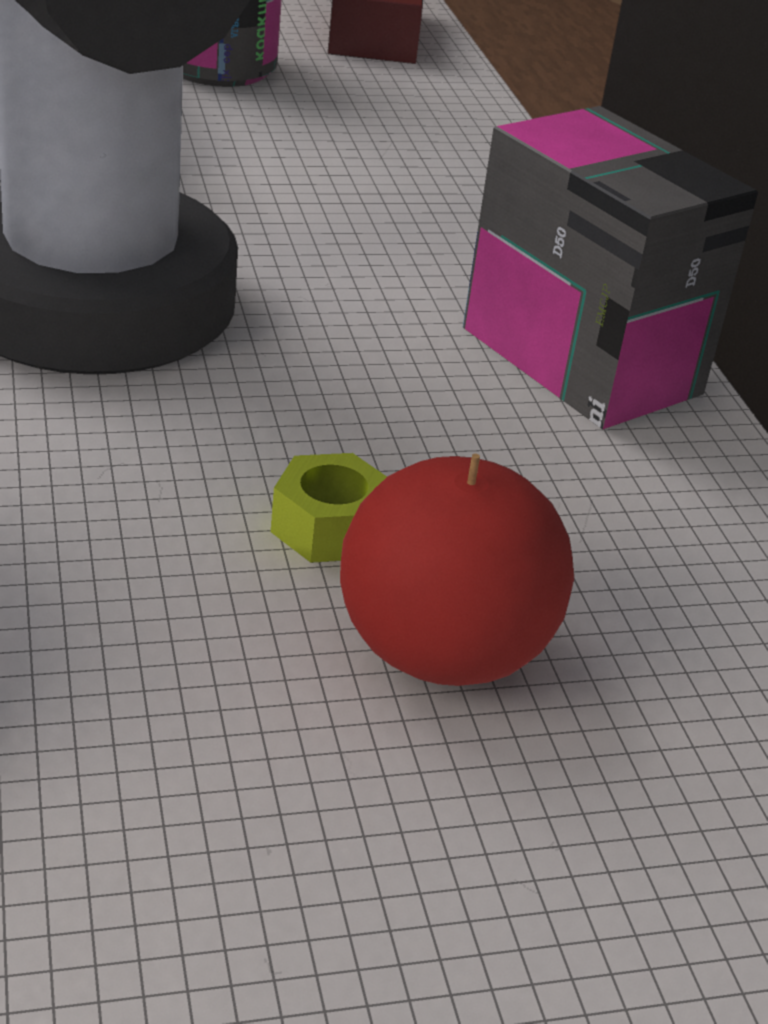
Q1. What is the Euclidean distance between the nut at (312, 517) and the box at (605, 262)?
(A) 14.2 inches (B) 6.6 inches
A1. B

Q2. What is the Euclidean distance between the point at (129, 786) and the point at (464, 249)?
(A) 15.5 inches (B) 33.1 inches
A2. A

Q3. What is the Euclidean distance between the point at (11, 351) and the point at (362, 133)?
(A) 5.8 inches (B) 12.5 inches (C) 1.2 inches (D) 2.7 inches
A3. B

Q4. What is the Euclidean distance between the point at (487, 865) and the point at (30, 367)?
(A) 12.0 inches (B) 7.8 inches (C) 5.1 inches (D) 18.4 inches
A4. A

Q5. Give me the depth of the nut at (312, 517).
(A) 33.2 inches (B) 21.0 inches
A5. B

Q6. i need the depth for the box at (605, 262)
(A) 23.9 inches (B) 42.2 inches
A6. A

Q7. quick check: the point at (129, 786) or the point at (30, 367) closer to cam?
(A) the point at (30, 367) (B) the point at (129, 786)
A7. B

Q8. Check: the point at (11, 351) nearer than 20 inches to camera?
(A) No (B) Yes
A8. A

